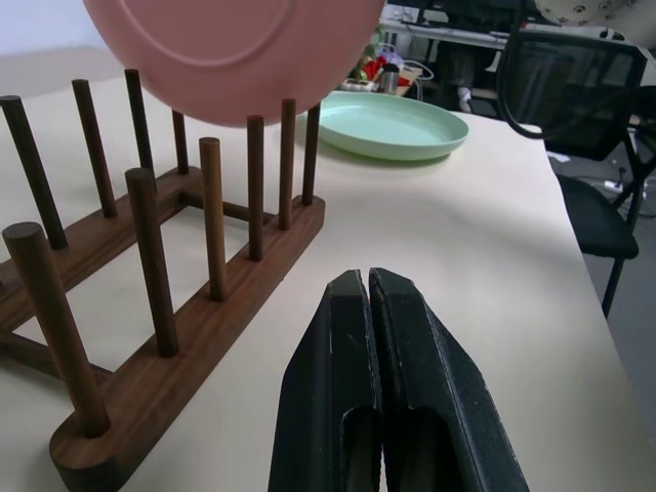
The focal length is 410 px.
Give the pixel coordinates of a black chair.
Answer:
(580, 97)

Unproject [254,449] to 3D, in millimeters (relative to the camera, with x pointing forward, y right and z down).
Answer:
(154, -28, 77)

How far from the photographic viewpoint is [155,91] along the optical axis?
249 mm

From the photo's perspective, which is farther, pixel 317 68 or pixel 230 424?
pixel 317 68

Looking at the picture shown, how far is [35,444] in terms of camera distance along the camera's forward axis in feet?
0.482

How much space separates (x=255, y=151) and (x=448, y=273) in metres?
0.149

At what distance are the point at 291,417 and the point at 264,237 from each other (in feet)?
0.622

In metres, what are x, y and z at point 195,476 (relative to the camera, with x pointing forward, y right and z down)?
(0.143, -0.047, 0.081)

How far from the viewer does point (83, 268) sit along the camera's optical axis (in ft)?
0.728

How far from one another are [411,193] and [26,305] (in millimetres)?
286

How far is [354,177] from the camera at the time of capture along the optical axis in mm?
374

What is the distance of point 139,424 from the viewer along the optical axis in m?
0.140

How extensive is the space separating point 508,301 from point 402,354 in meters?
0.206

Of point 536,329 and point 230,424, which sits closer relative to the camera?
point 230,424

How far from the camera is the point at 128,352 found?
0.187 metres

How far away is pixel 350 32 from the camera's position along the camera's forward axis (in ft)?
0.656

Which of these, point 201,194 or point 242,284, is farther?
point 201,194

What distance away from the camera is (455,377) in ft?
0.215
